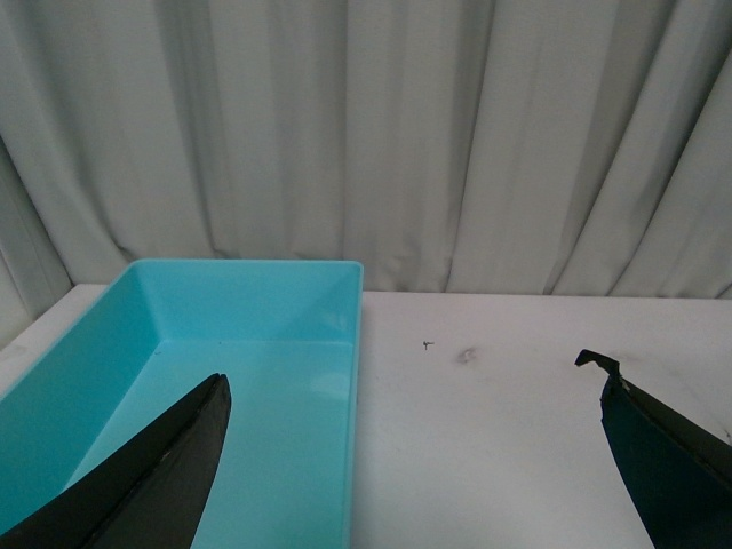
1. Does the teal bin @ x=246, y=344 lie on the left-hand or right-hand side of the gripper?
Left.
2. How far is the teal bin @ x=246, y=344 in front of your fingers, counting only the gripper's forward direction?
33.0cm.
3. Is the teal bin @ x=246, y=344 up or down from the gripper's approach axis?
Down.
